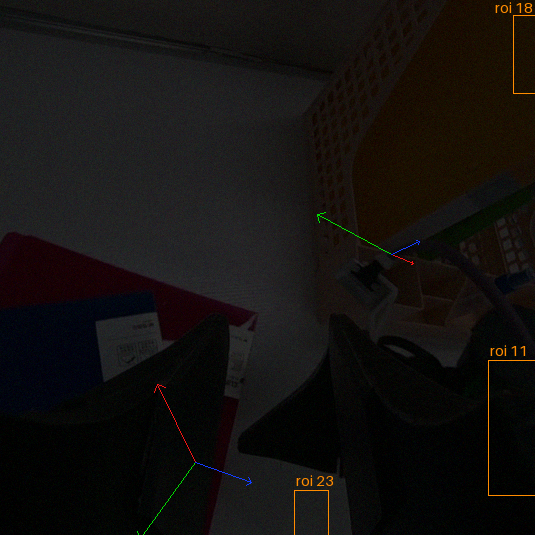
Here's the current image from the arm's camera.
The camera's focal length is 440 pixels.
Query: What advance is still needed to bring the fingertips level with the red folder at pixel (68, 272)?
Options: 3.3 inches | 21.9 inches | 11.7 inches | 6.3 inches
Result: 6.3 inches
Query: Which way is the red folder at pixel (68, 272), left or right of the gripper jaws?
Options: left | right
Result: left
